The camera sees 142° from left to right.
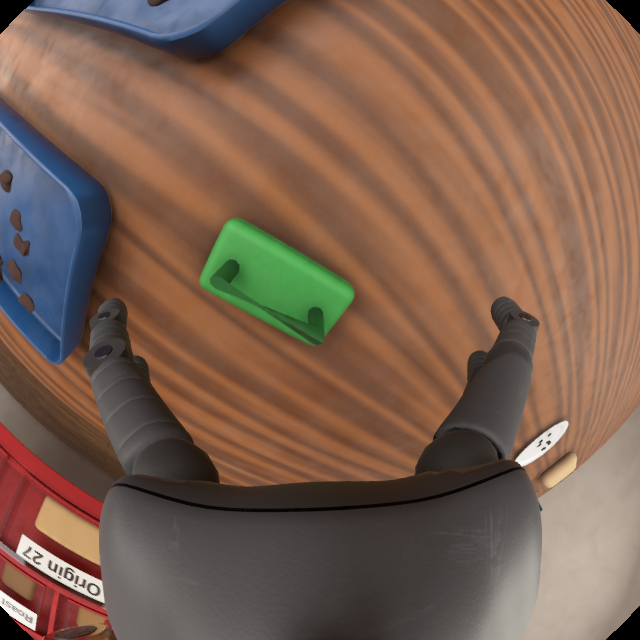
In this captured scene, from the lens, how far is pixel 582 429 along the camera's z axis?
0.464m

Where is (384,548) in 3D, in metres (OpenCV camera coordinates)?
(0.008, 0.027, 0.021)

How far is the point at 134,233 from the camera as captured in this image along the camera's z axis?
17.3cm

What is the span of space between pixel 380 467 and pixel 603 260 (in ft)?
1.539

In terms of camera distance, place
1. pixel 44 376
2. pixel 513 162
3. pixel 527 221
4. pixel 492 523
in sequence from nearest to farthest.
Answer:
pixel 492 523
pixel 513 162
pixel 527 221
pixel 44 376

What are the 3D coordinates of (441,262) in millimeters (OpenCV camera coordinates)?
(104, -49, 200)

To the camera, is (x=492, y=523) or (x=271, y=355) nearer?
(x=492, y=523)

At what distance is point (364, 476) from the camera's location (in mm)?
377

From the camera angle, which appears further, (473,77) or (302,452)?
(302,452)

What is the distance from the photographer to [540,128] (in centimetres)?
13.1

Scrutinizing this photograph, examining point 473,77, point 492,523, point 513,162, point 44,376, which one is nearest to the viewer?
point 492,523

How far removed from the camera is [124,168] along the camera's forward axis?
0.473ft

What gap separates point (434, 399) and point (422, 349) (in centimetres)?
8.7

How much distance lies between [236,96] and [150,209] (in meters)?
0.111

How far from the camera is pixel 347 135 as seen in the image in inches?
5.91

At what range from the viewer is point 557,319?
0.238 m

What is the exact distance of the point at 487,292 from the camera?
21.6 centimetres

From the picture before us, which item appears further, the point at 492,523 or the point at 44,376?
the point at 44,376

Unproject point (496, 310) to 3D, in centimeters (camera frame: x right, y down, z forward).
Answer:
(8.8, -0.5, 10.9)

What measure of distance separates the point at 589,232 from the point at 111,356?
42.8cm

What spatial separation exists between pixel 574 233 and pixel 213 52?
38.8 centimetres

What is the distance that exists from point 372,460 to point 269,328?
0.889 ft

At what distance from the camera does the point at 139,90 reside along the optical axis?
111mm
